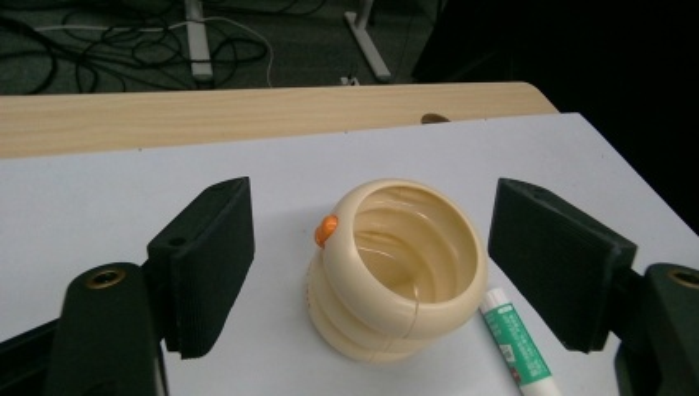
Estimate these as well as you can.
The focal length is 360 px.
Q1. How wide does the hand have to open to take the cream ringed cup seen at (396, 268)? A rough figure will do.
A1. 12 centimeters wide.

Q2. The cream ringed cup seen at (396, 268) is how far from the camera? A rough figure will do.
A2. 28 centimeters from the camera.

